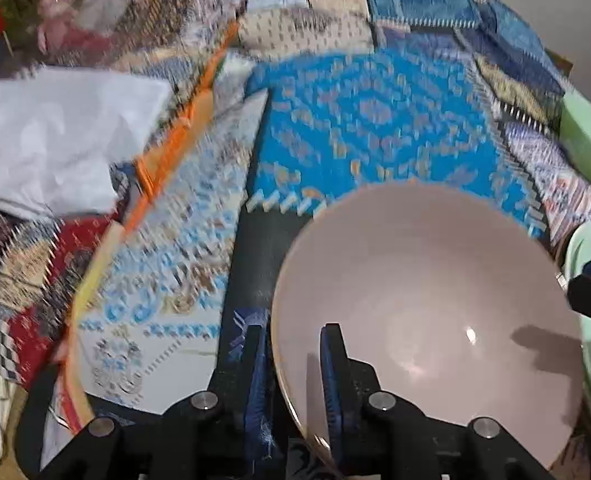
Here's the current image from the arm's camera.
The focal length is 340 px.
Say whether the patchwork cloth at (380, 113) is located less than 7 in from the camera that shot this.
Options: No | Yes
No
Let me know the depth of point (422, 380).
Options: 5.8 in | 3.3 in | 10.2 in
5.8 in
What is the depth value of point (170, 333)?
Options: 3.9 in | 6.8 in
6.8 in
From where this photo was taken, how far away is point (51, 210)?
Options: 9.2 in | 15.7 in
15.7 in
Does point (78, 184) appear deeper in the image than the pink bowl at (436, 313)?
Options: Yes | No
Yes
